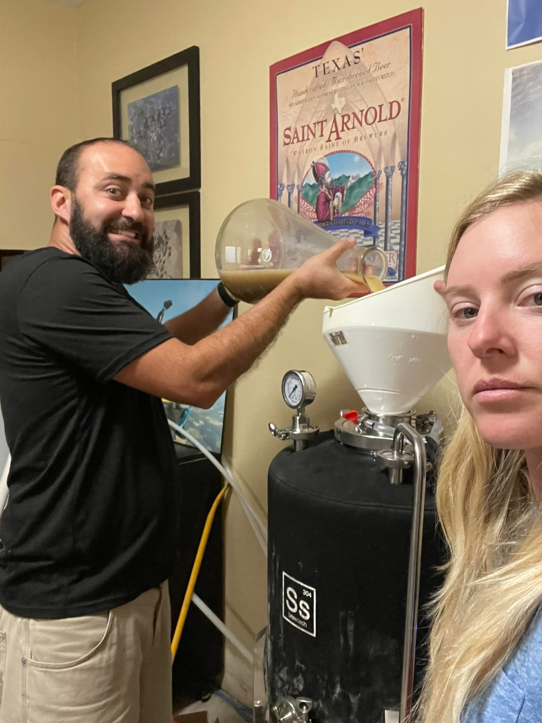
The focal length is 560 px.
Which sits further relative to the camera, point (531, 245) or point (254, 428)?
point (254, 428)

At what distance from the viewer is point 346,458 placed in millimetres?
1041

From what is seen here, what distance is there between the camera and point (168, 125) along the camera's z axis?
6.34 feet

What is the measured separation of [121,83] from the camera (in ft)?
6.95

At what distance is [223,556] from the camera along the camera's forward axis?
1906 millimetres

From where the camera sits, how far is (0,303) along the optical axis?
115 cm

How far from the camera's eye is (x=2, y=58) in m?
2.22

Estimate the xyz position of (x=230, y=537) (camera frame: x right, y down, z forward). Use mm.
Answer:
(-135, 591, 1876)

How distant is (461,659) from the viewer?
59cm

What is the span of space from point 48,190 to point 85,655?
1.92 metres

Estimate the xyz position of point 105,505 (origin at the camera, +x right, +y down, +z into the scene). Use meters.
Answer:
(-0.34, 0.30, 1.15)

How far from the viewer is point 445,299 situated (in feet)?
2.12

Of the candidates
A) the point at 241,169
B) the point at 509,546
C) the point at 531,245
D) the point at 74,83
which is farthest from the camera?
the point at 74,83

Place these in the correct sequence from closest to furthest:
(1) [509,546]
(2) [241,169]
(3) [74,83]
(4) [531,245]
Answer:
(4) [531,245] < (1) [509,546] < (2) [241,169] < (3) [74,83]

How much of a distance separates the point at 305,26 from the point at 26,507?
136 cm

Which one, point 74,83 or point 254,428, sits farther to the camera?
point 74,83

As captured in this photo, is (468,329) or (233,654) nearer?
(468,329)

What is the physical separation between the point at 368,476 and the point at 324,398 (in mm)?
581

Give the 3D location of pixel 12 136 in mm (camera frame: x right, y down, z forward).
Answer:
(-1059, -920, 2293)

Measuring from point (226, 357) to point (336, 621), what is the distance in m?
0.51

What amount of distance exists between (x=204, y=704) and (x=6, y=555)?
1.08 m

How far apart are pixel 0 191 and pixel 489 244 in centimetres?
226

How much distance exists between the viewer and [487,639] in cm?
55
